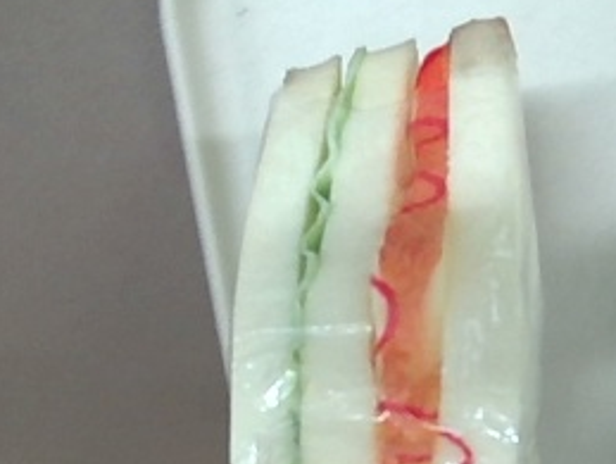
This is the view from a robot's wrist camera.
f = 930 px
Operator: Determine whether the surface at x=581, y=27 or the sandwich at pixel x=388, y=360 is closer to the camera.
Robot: the sandwich at pixel x=388, y=360
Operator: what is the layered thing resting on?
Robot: it's on a white surface that looks like a tray or board.
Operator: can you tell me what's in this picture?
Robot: a layered white sandwich-like item with green and orange-red fillings, partly covered in clear wrap, lies on a white surface beside a grey-brown area.
